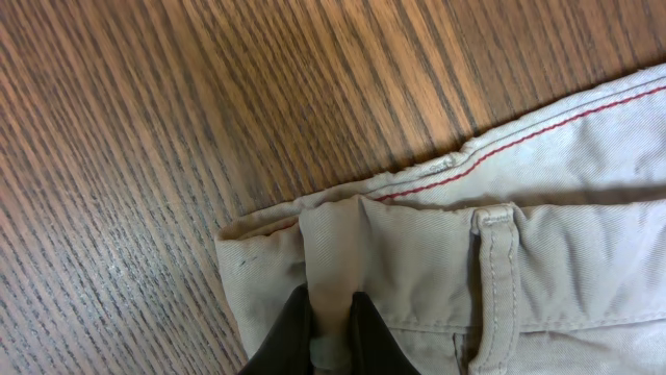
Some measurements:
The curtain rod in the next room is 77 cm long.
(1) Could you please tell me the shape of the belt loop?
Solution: It is a long, narrow strip, roughly rectangular.
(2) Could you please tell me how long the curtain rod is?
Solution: It is 77 cm long.
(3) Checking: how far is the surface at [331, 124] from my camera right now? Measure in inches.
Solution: Maybe 4.0 inches.
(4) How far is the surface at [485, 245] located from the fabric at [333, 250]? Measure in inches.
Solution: My estimate is 1.9 inches.
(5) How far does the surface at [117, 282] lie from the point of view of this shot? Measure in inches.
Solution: It's 3.9 inches away.
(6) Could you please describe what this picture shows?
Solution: A light-coloured garment with belt loops, which looks like a pair of trousers or shorts, lies on a brown wood-grain surface, with the dark tips of a gripper at the bottom edge.
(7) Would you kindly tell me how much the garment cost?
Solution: I'm sorry, but the photo can't tell me its price.
